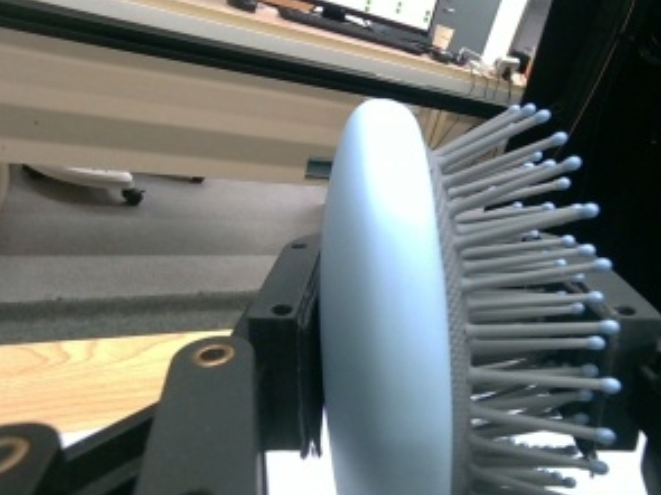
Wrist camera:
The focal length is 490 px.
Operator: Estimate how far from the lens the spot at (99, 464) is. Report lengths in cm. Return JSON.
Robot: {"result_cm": 7}
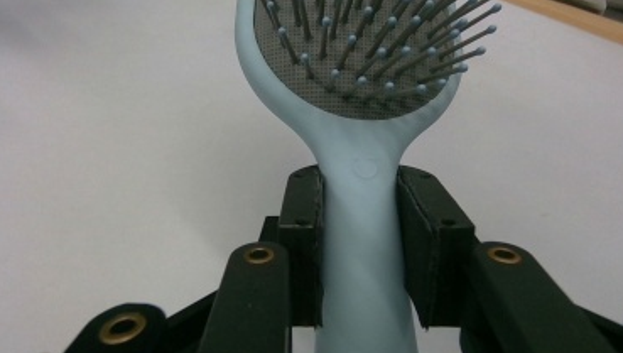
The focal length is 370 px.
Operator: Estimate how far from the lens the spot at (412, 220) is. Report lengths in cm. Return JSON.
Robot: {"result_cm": 8}
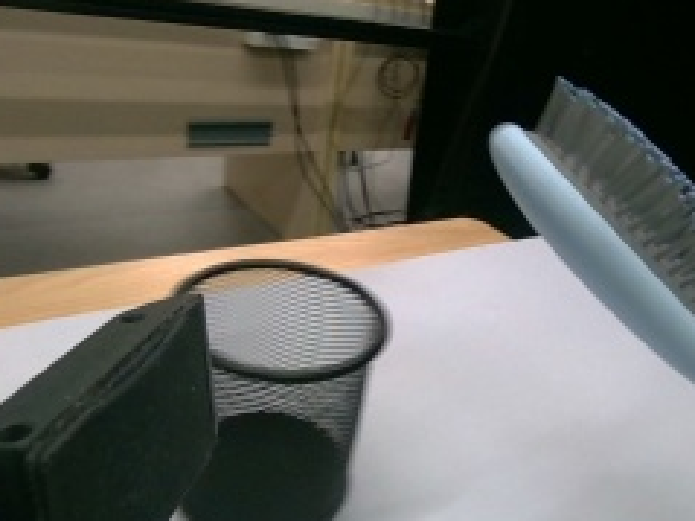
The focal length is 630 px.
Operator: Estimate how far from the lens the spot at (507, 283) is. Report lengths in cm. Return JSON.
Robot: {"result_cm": 54}
